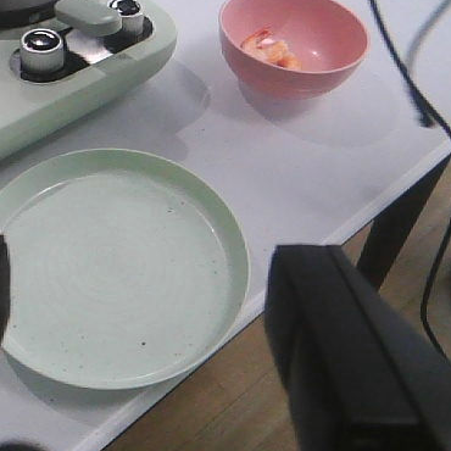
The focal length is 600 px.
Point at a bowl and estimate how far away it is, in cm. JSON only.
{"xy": [321, 31], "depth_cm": 58.1}
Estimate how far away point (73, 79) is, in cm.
46.0
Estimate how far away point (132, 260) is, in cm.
41.3
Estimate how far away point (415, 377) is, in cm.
7.6
